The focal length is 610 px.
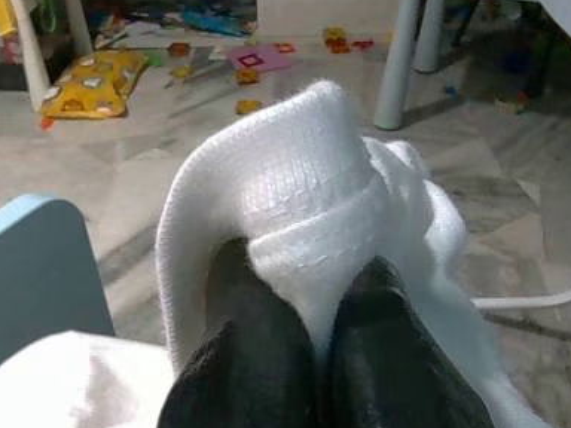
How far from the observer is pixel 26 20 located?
4.968 feet

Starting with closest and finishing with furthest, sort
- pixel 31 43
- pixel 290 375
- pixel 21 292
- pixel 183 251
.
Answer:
pixel 290 375 → pixel 183 251 → pixel 21 292 → pixel 31 43

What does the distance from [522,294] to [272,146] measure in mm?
1140

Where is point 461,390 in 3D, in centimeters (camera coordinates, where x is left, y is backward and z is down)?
(-1.8, -6.3, 1.9)

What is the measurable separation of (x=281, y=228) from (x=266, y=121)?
15mm

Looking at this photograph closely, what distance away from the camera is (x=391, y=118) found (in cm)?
157.7

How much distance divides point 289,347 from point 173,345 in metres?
0.038

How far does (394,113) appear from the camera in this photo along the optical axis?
1573 millimetres

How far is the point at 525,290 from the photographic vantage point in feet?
3.700

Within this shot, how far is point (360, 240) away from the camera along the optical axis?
0.244ft

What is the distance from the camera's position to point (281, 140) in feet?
0.255

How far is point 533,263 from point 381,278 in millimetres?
1204

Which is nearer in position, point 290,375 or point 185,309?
point 290,375

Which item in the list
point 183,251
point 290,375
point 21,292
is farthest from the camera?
point 21,292

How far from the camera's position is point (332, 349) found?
70 millimetres

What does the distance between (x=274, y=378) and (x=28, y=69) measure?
1710 millimetres

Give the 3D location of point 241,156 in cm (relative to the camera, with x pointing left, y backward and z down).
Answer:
(0.6, -8.0, -0.7)

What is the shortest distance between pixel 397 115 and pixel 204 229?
1537 millimetres

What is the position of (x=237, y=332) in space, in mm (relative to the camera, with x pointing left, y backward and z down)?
(5, -66, 13)

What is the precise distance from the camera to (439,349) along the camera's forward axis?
0.067 m

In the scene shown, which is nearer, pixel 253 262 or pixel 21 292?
pixel 253 262

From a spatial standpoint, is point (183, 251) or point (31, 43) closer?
point (183, 251)

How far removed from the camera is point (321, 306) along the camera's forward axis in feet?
0.235
